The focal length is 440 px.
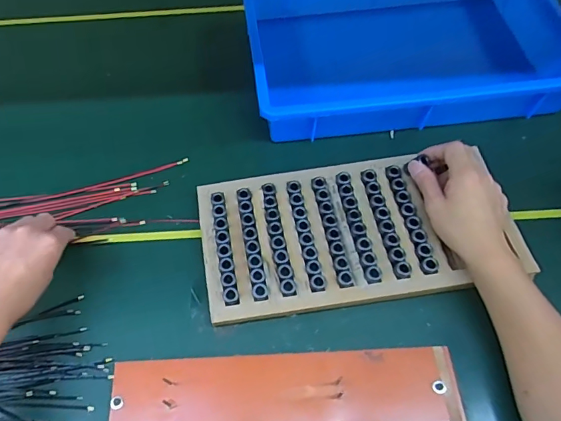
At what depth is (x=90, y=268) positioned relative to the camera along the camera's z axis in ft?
1.638

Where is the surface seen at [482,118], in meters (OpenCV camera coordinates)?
(0.260, -0.119, 0.589)

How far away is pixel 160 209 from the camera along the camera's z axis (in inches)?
21.48

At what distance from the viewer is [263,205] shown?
0.518 meters

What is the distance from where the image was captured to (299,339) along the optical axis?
47.5 cm

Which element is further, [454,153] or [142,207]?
[142,207]

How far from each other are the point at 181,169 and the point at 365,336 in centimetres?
31.0

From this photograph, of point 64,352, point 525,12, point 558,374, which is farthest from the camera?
point 525,12

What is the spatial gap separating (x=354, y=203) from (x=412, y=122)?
144 mm

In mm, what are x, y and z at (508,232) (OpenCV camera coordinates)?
(249, 24, 504)

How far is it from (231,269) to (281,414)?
0.154m

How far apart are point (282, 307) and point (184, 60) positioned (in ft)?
1.452

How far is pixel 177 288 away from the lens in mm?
492

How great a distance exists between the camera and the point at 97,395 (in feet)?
1.437

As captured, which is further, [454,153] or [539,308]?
[454,153]

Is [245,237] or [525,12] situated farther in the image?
[525,12]

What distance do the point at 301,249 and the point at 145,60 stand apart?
16.97 inches

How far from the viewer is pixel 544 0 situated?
0.599 metres

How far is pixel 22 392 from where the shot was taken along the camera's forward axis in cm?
43.2

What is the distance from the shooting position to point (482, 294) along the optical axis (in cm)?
46.7

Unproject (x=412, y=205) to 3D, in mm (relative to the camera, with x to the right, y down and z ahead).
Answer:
(150, -6, 517)

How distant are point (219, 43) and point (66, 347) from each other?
20.03 inches

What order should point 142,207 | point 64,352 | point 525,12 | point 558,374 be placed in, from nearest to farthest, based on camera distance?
1. point 558,374
2. point 64,352
3. point 142,207
4. point 525,12
